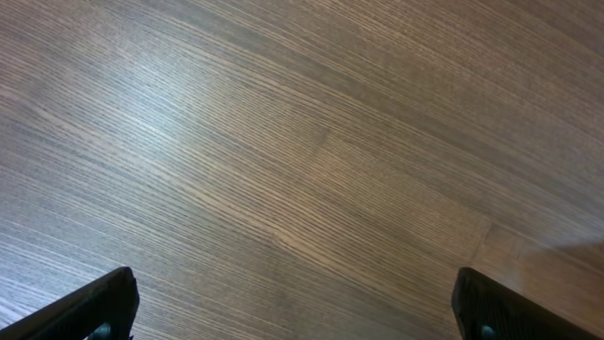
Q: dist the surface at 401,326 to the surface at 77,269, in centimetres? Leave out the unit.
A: 25.7
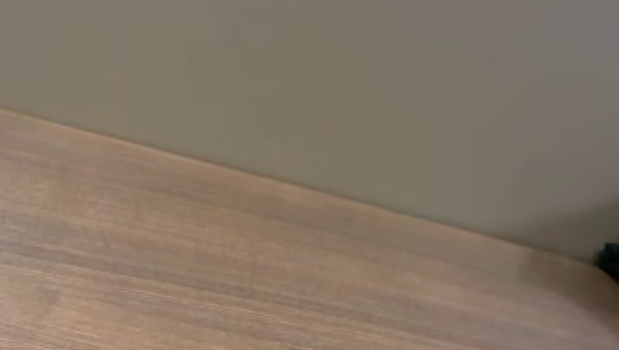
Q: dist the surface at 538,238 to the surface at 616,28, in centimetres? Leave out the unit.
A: 24.5
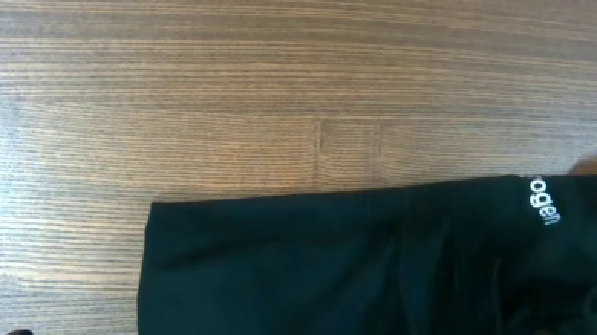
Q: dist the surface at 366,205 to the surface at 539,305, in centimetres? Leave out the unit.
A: 10.8
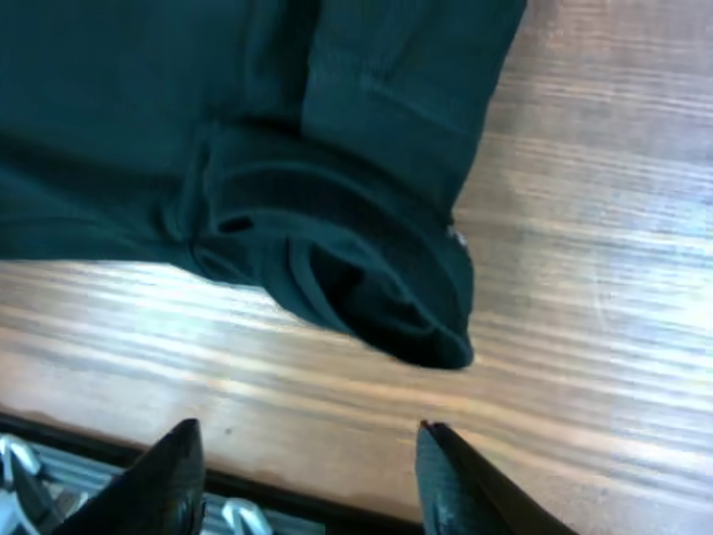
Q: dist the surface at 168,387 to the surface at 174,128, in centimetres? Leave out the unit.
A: 17.8
